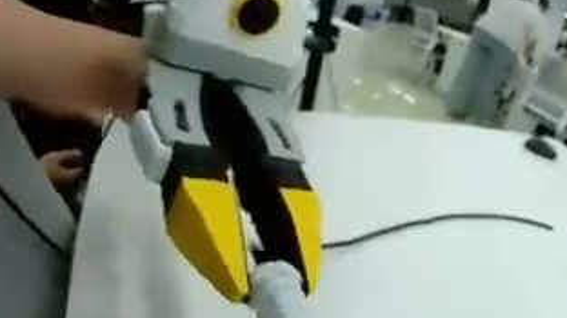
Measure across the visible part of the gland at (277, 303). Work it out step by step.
Physical size ≈ 1.8 cm
Edge pixels: (255, 311), (303, 295)
Size in the image = √((303 − 255)² + (311 − 295)²) = 51 px
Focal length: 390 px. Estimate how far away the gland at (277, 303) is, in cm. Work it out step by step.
Depth = focal length × physical size ÷ size in the image = 390 × 1.8 ÷ 51 = 13.8 cm
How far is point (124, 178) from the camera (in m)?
0.427
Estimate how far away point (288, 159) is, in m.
0.190
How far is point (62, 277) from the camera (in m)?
0.308
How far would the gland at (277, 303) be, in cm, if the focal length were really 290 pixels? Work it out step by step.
Depth = focal length × physical size ÷ size in the image = 290 × 1.8 ÷ 51 = 10.2 cm
